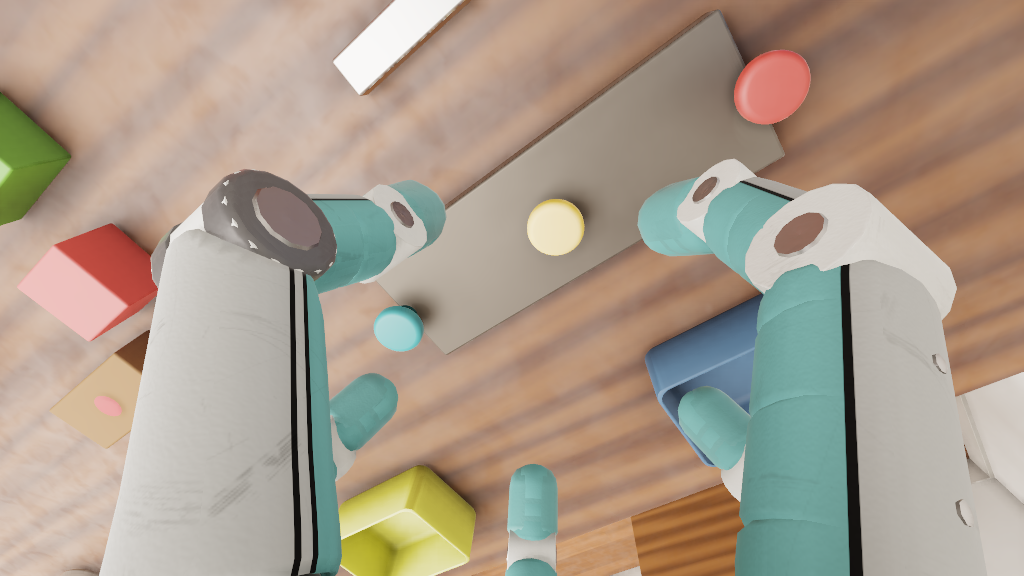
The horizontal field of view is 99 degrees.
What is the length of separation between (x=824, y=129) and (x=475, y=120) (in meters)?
0.21

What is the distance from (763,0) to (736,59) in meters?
0.04

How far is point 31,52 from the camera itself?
273 millimetres

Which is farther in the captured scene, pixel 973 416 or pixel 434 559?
pixel 973 416

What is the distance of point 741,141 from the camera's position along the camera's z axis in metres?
0.25

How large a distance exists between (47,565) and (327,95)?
729mm

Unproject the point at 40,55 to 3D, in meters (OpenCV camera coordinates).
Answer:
(-0.294, -0.145, 0.274)

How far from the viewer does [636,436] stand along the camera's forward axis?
388mm

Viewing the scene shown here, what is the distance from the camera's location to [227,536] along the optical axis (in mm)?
37

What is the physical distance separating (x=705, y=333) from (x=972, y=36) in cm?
21.6

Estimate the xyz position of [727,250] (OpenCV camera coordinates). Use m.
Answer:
(0.038, -0.007, 0.078)

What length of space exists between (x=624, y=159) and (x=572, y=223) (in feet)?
0.16

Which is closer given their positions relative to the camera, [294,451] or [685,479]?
[294,451]

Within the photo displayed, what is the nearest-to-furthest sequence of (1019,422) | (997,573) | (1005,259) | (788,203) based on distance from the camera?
(788,203) < (1005,259) < (1019,422) < (997,573)

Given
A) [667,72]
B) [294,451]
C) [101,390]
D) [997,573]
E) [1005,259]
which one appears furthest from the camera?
[997,573]

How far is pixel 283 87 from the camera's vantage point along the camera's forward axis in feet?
0.90

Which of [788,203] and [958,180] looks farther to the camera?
[958,180]

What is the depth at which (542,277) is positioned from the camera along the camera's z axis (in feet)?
0.98

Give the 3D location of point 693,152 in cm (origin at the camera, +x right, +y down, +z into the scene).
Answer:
(10.6, -7.9, 25.5)

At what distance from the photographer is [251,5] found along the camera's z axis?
0.831ft

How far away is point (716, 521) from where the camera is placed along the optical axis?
107.2cm

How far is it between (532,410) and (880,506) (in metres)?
0.36

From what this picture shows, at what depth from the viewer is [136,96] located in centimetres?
28.1
